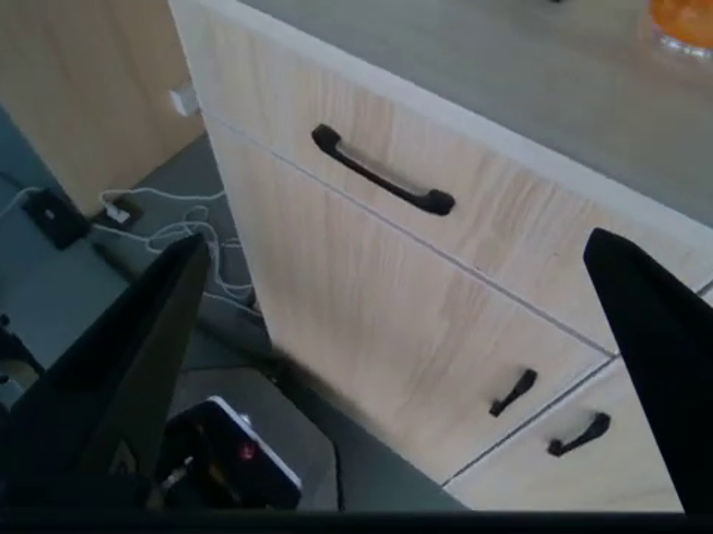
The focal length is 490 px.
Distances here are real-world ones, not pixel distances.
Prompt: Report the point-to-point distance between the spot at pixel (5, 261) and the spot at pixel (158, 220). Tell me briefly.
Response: Somewhere around 47 centimeters.

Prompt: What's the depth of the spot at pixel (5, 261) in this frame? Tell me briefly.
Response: Roughly 147 centimeters.

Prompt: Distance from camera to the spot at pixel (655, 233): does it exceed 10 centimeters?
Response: yes

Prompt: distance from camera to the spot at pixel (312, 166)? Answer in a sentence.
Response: I'd say 44 centimeters.

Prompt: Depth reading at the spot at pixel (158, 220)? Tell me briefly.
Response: Close to 147 centimeters.

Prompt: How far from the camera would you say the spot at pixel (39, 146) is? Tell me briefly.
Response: Somewhere near 122 centimeters.

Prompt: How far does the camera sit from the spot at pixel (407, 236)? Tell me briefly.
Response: Roughly 43 centimeters from the viewpoint.

